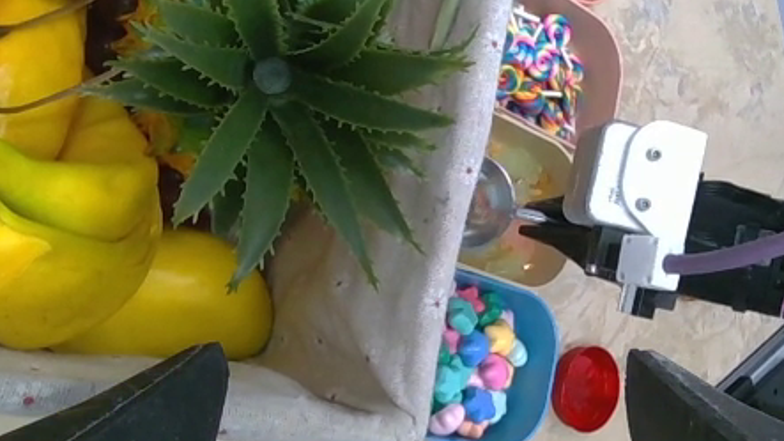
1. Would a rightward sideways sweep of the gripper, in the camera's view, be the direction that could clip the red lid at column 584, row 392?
Yes
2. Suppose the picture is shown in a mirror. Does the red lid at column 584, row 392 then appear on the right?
No
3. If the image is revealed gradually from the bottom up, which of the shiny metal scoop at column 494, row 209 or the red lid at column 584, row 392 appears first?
The red lid
